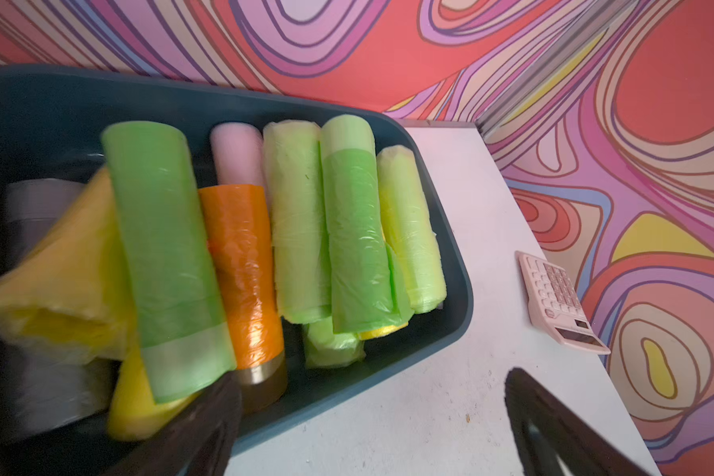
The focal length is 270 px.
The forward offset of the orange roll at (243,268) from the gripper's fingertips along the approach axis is 0.094 metres.
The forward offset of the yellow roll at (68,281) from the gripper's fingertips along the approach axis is 0.048 metres.
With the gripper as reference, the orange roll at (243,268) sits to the left.
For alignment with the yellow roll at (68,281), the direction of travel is left.
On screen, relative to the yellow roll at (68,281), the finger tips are lower.
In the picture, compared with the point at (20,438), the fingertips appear higher.
